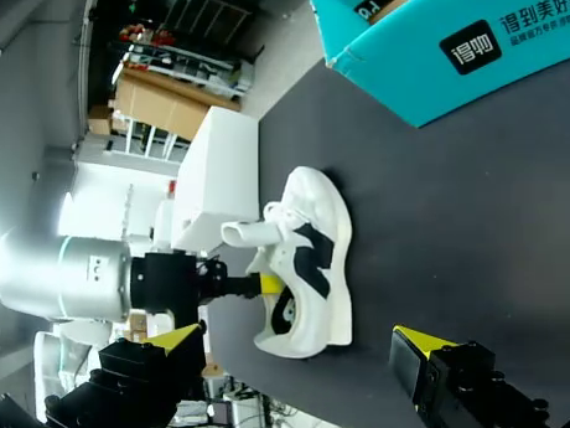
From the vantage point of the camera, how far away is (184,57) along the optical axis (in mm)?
2865

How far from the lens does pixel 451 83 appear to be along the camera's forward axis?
213 millimetres

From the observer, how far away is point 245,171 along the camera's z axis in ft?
2.081

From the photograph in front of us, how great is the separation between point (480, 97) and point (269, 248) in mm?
334

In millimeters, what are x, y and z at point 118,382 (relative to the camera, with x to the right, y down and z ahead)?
(-55, 52, 59)

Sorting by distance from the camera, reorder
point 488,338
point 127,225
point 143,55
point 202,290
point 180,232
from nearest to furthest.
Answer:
point 488,338 → point 202,290 → point 180,232 → point 143,55 → point 127,225

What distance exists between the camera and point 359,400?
288 mm

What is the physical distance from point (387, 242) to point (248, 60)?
12.894ft

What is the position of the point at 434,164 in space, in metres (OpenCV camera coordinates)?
(0.175, -0.063, 0.272)

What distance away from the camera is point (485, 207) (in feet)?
0.696

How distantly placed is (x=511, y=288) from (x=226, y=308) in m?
0.688

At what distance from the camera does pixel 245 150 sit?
25.85 inches

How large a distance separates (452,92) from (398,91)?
0.067m

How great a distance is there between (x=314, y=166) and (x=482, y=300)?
0.352 metres

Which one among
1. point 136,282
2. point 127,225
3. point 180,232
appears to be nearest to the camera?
point 136,282

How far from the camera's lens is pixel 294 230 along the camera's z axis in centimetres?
35.4

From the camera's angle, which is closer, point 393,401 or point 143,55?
point 393,401

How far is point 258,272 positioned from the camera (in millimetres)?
328

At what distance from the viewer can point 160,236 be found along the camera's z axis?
1701mm

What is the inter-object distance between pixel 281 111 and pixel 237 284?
0.461m

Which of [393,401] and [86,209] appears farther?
[86,209]

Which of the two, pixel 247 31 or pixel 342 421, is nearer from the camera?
pixel 342 421

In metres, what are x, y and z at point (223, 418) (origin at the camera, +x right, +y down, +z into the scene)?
(-0.497, 1.532, 1.509)
